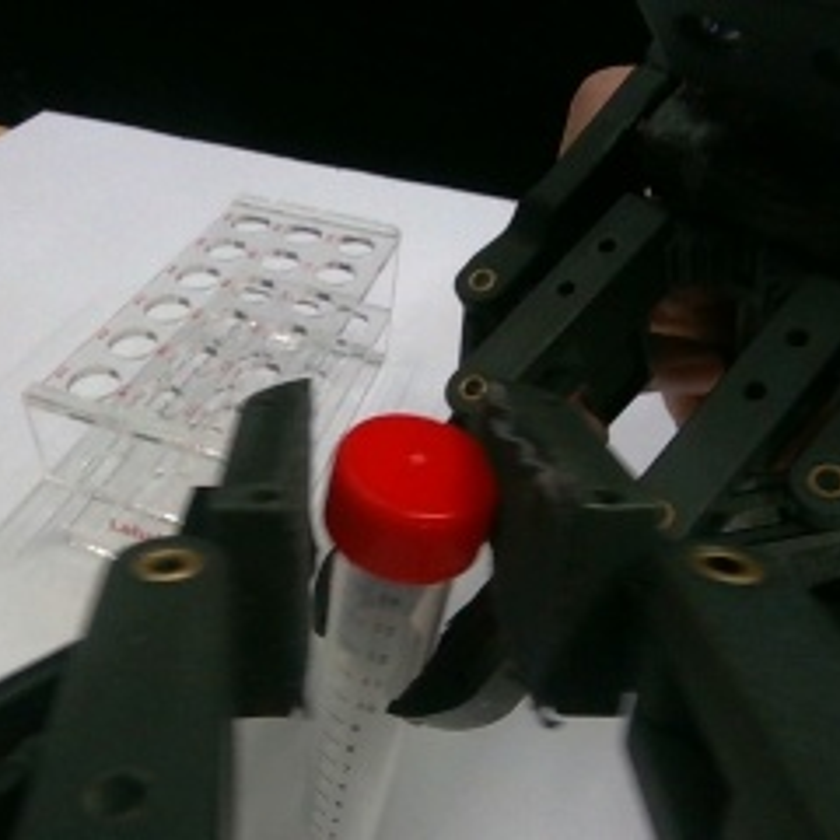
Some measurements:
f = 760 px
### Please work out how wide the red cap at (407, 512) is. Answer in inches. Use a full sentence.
The red cap at (407, 512) measures 0.8 inches across.

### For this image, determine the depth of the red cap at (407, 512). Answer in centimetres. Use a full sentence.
From the lens, the red cap at (407, 512) is about 9.2 centimetres away.

